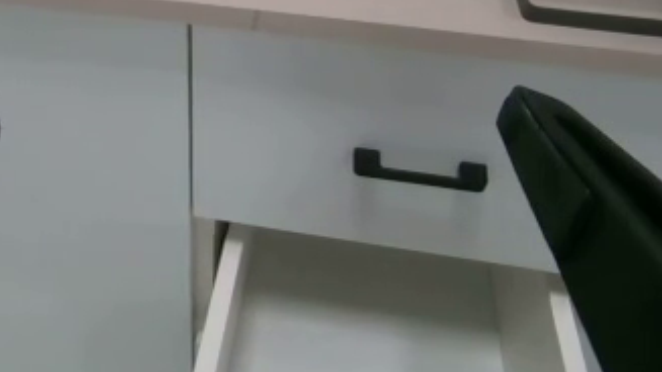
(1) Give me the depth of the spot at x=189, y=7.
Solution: 438 mm, roughly.
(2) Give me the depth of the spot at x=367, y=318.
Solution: 769 mm, roughly.
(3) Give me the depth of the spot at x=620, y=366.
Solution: 106 mm, roughly.
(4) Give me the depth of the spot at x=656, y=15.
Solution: 487 mm, roughly.
